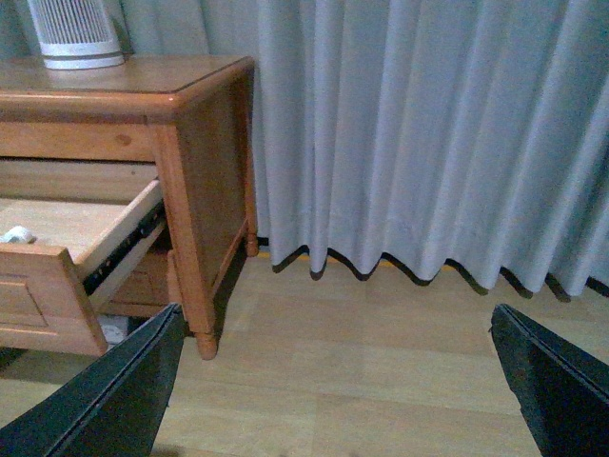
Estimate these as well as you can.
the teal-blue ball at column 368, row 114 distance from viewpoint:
teal-blue ball not found
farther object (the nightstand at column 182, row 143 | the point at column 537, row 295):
the point at column 537, row 295
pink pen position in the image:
not in this picture
